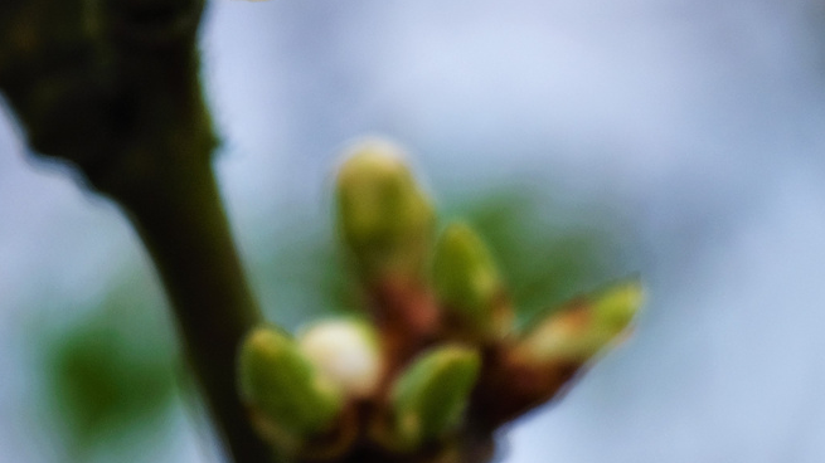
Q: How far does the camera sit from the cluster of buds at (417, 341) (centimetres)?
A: 16.6
